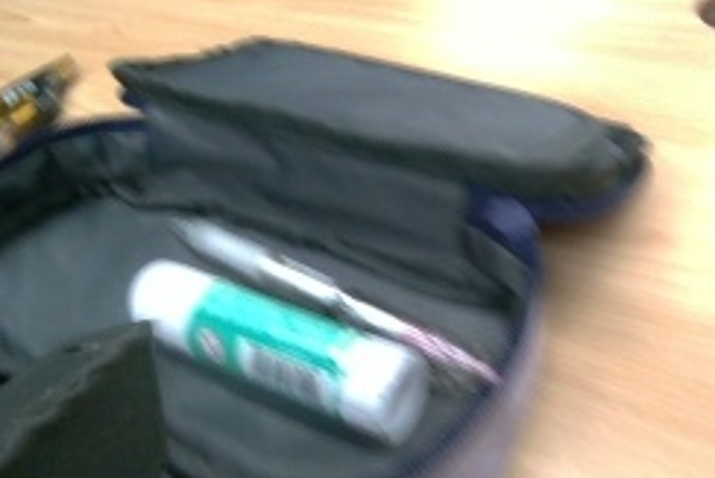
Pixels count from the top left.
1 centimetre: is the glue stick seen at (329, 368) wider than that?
yep
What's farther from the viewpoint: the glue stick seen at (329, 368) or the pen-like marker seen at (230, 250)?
the pen-like marker
